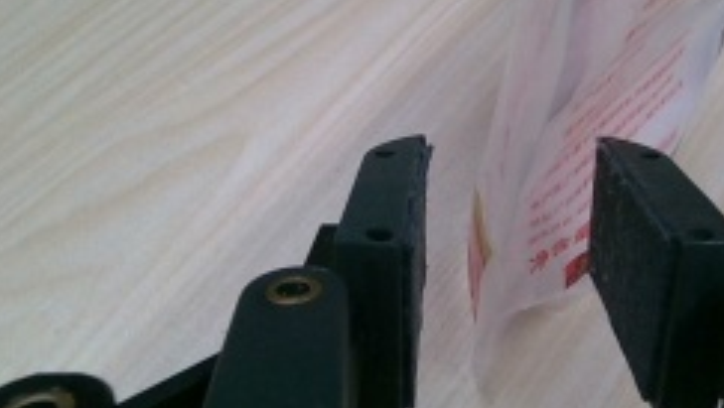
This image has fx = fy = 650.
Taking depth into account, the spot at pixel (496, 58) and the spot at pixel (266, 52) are 7.9 cm apart.
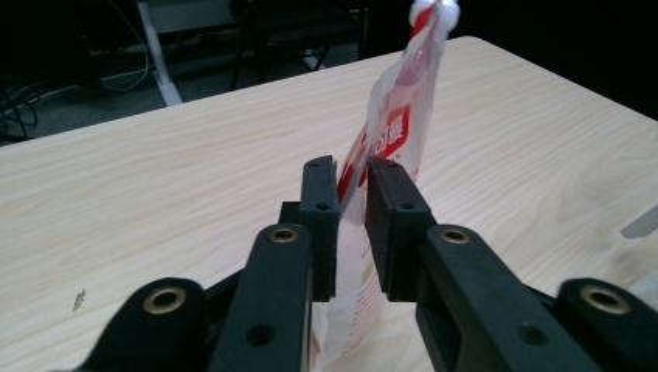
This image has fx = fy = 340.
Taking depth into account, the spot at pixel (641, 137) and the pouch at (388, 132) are 50.2 cm apart.
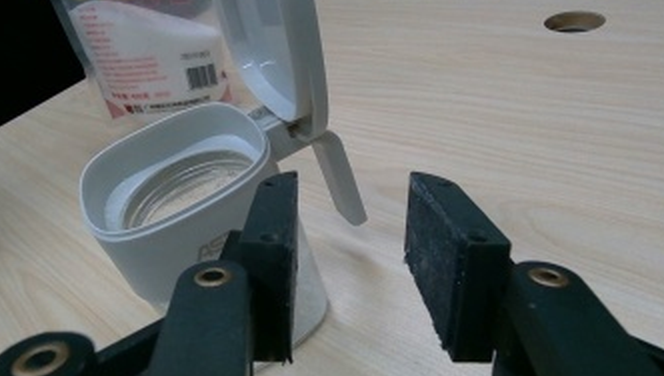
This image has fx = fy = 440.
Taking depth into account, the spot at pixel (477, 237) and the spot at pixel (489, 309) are 1.3 cm apart.
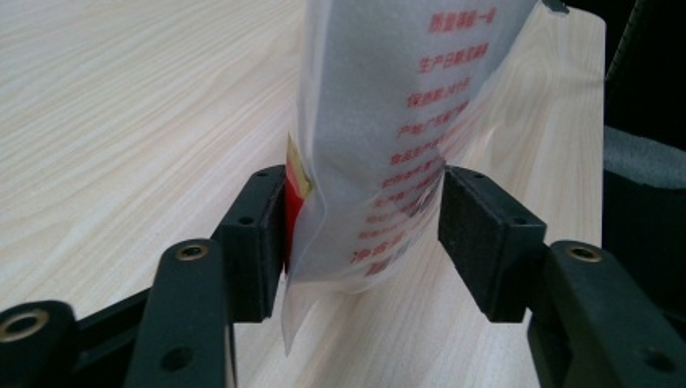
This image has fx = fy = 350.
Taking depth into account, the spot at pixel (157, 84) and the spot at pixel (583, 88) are 34.0 cm apart.
